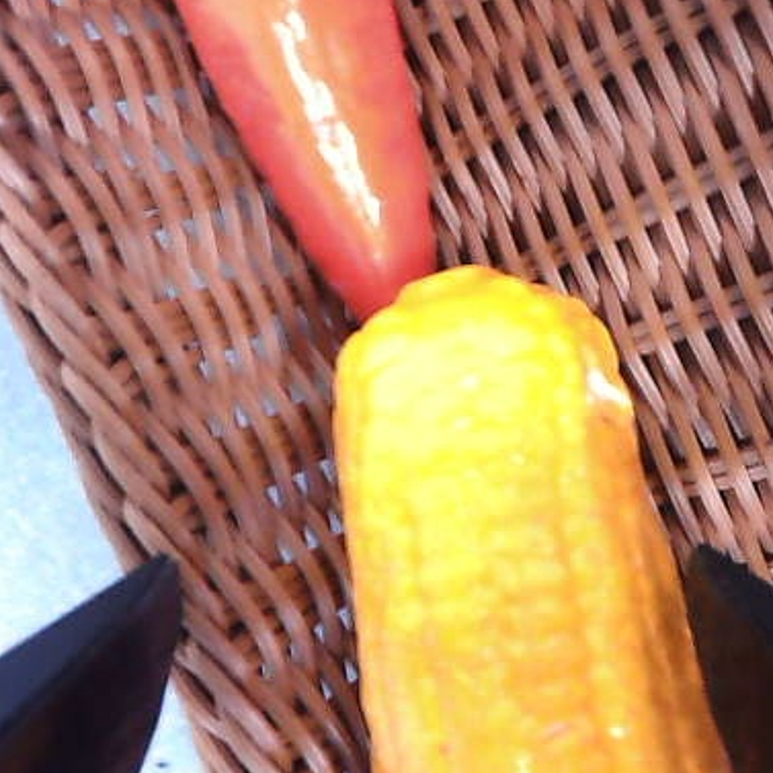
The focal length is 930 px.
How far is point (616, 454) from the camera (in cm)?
11.8
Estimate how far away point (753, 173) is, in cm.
14.7
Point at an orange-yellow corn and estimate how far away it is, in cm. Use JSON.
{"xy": [515, 599], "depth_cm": 11.3}
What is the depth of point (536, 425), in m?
0.115
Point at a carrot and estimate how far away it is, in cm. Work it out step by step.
Pixel: (302, 64)
Edge pixels: (219, 95), (397, 21)
Apparent span = √((397 - 219)² + (95 - 21)²) = 193 px
True span ≈ 3.0 cm
Distance from the camera = focal length · true span / apparent span = 930 · 3.0 / 193 = 14.5 cm
